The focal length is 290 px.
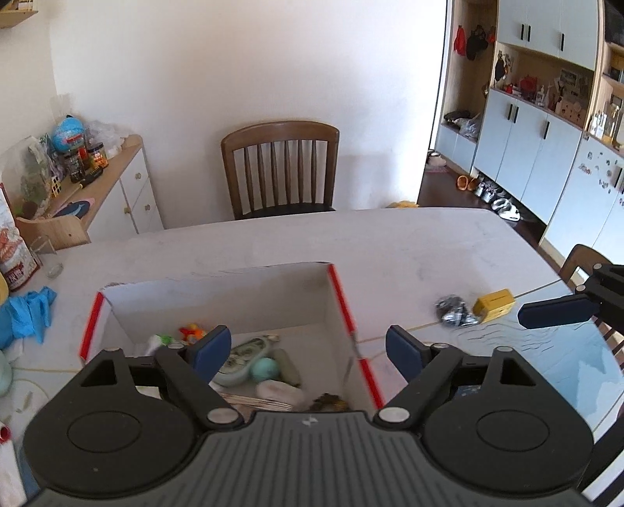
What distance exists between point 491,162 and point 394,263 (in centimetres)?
236.4

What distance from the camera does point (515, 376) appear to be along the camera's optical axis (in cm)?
6.9

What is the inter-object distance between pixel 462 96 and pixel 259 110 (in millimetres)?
2627

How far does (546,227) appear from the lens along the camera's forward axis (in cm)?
176.2

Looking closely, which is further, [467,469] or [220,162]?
[220,162]

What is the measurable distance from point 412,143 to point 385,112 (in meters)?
0.22

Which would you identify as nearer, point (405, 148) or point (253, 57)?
point (253, 57)

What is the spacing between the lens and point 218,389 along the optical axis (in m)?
0.29

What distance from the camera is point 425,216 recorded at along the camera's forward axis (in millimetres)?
593

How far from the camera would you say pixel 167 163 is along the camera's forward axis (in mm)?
1045

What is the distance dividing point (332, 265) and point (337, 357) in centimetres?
10.7

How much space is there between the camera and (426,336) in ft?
1.22

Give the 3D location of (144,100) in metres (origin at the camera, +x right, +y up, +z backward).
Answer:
(-0.615, 0.597, -0.848)

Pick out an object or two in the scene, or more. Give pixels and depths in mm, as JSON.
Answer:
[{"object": "pale green case", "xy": [243, 359], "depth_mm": 320}, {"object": "teal ball", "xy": [264, 369], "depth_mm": 301}, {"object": "wooden chair", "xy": [281, 168], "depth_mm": 1141}, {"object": "dark foil wrapper", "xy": [454, 309], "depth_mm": 377}, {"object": "small yellow box", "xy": [493, 304], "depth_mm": 371}, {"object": "red-edged cardboard box", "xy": [338, 296], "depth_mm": 290}]

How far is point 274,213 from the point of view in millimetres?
1171

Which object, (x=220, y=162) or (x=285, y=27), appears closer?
(x=285, y=27)

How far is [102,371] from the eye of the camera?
75 mm

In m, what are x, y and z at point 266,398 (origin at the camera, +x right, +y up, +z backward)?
(-0.045, -0.145, -0.279)
